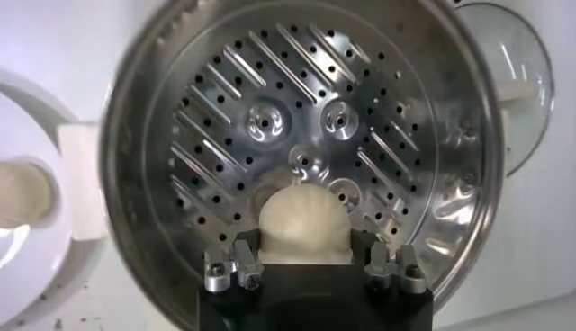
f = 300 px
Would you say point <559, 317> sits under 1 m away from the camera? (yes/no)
Yes
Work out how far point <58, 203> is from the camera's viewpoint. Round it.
0.35 m
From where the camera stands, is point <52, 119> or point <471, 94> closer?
Point <471, 94>
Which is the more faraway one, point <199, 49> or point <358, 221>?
Point <358, 221>
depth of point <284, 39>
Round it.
0.26 m
